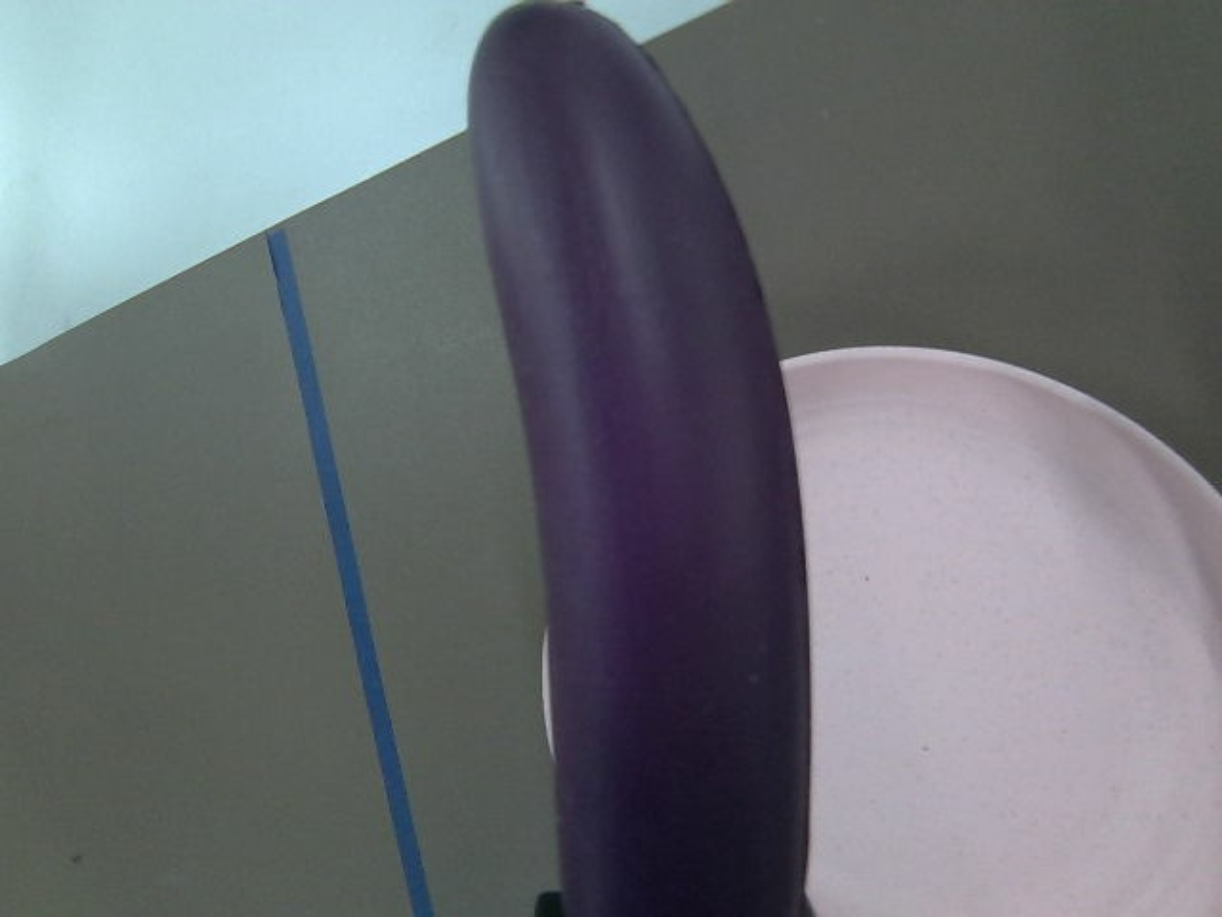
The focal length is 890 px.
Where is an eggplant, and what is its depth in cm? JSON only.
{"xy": [634, 316], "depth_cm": 9.1}
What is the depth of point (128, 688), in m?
0.421
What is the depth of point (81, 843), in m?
0.445
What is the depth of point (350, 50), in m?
0.453
